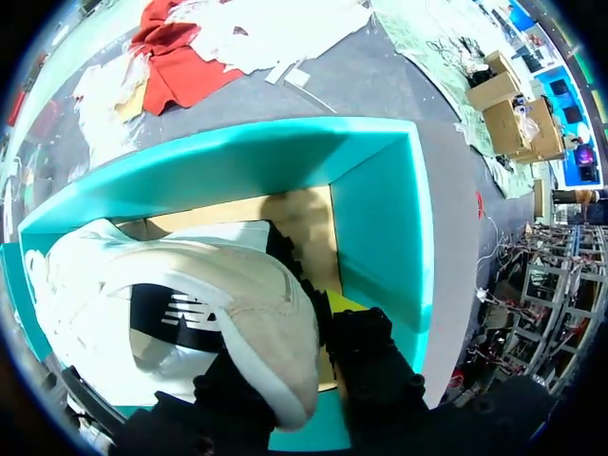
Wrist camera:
Give me the range from the camera to pixel x=222, y=62. Answer in a sentence.
The depth is 85.5 centimetres.
What's the camera depth reading for pixel x=225, y=155? Tell me briefly.
7.2 centimetres.
Is pixel x=308, y=251 more in the foreground than pixel x=469, y=131?
Yes
What's the camera depth reading for pixel x=191, y=150? Answer in a sentence.
Pixel x=191, y=150 sits about 6.1 centimetres away.
Where along the depth axis is pixel x=359, y=102, counting from the camera? Answer in a sentence.
It's 102.5 centimetres away.
Please report the distance between the lens and pixel x=267, y=196. Answer in a sentence.
I'd estimate 19.5 centimetres.
What is the direct line distance between pixel x=191, y=150 and pixel x=267, y=196? Tell me briefly.
13.5 centimetres or so.
